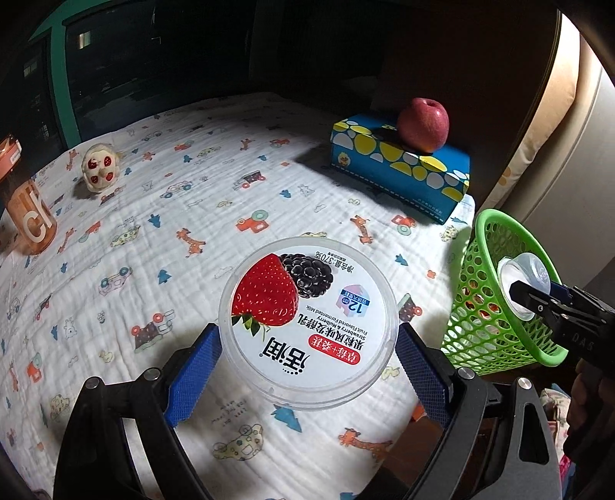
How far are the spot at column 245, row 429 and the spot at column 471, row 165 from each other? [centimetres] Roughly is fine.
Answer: 53 centimetres
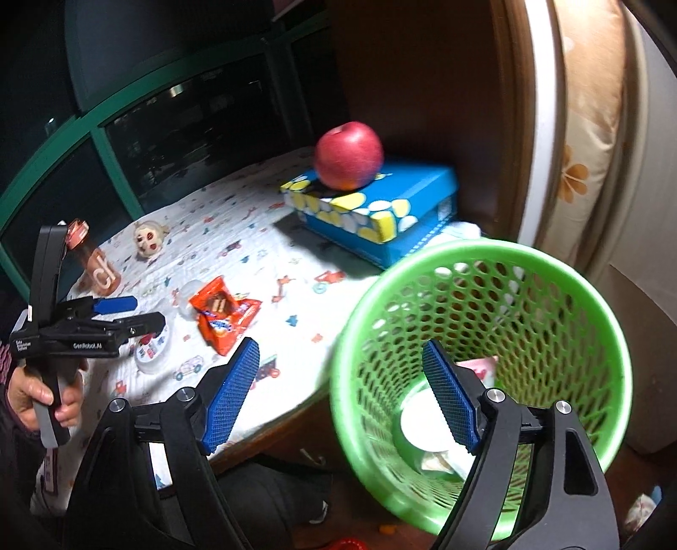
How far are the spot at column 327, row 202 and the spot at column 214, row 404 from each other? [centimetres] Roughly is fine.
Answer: 28 centimetres
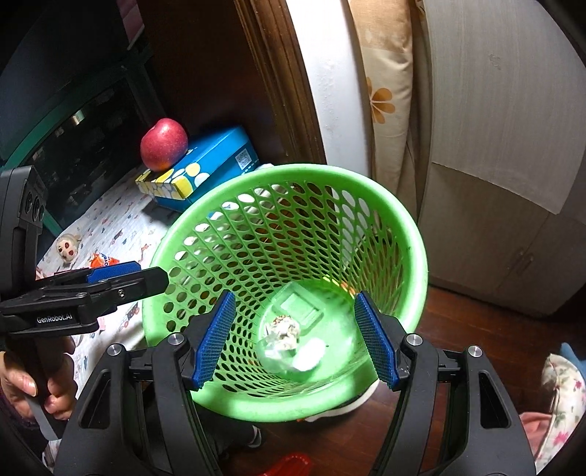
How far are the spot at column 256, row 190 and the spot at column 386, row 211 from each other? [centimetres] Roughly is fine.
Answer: 17 centimetres
